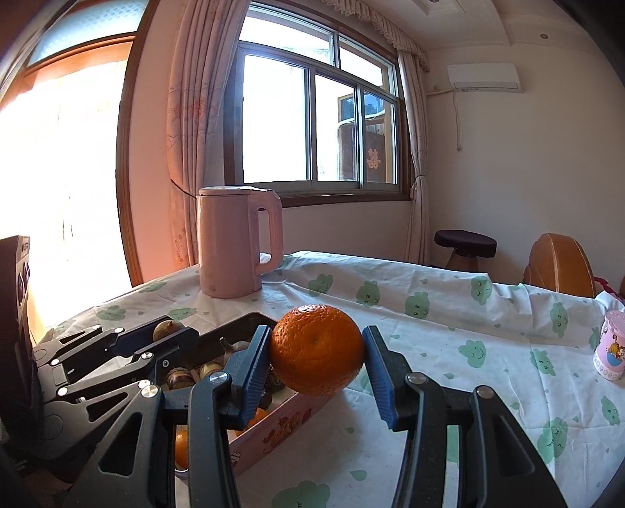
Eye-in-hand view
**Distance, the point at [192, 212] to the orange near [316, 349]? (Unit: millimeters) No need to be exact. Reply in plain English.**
The direct distance between the point at [192, 212] and the orange near [316, 349] works out to 1000 mm.

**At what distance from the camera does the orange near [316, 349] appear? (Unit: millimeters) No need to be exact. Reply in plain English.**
The distance between the camera and the orange near [316, 349] comes out to 97 mm.

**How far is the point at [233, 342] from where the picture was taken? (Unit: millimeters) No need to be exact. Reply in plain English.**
The distance between the camera and the point at [233, 342] comes out to 297 mm.

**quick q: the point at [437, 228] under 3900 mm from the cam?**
yes

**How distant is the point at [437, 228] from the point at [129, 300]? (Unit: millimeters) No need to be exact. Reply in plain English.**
The segment joining the point at [129, 300] and the point at [437, 228] has a length of 2565 mm.

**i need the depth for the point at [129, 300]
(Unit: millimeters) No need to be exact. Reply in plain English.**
The z-distance from the camera to the point at [129, 300] is 371 mm.

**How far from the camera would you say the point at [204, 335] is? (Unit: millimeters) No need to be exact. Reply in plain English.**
The z-distance from the camera to the point at [204, 335] is 258 mm.

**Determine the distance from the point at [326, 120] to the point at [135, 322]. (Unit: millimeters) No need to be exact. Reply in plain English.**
The point at [326, 120] and the point at [135, 322] are 1678 mm apart.

